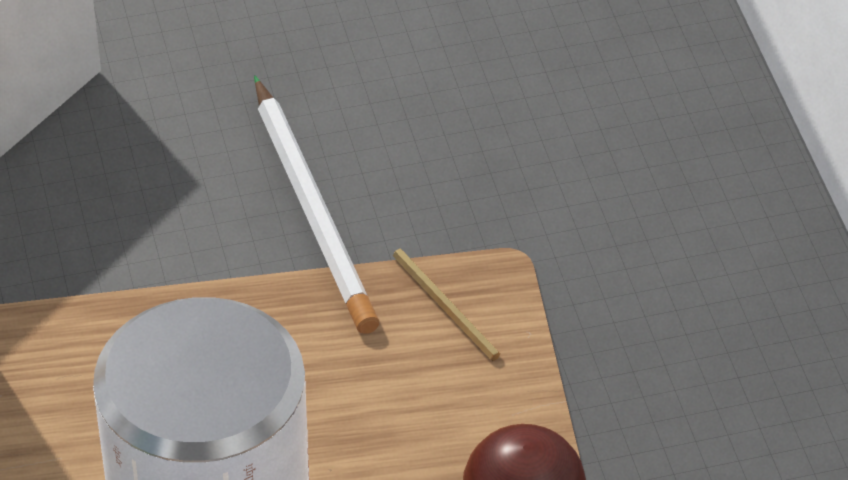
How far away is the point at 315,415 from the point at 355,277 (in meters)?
0.06

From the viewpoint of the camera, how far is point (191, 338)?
888 mm

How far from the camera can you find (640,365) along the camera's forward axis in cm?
104.1

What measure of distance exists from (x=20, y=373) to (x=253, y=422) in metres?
0.20

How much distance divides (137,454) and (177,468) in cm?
1.3

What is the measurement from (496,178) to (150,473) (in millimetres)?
277

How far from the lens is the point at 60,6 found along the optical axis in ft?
3.59

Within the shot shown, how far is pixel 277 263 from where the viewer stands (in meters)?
1.07

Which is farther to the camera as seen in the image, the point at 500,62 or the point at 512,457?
the point at 500,62

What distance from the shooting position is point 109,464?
0.89 meters

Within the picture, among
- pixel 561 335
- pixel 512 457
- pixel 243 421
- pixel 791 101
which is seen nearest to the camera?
pixel 243 421

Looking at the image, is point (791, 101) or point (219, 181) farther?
point (791, 101)

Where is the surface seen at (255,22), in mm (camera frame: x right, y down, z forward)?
(-69, -90, 1163)

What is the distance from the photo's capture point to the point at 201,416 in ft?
2.85

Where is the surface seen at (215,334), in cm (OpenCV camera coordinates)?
(-6.6, 3.0, 88.9)

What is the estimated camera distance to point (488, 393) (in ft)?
3.38

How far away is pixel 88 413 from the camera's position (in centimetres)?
102.3
